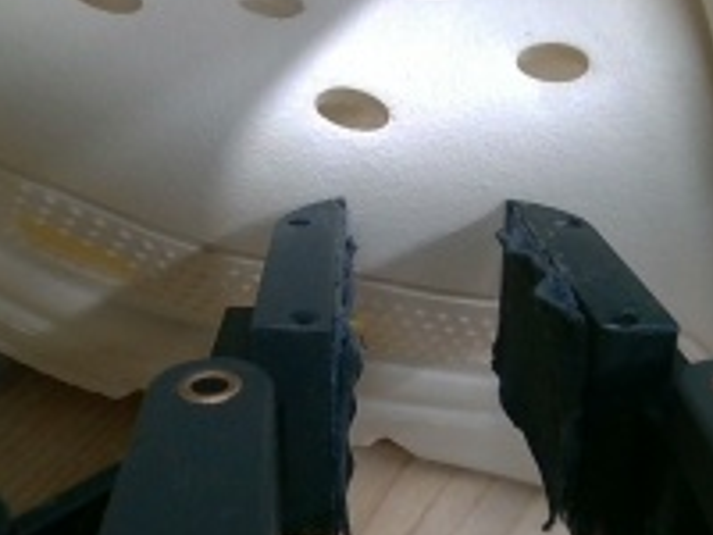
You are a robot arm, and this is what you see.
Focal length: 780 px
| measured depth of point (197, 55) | 4.1 inches |
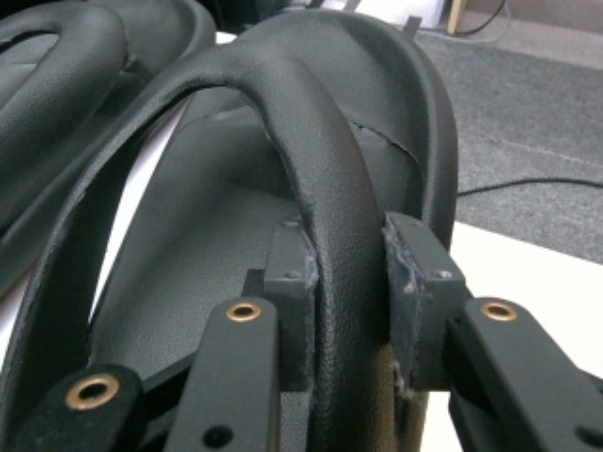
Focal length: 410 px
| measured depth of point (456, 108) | 49.0 inches |
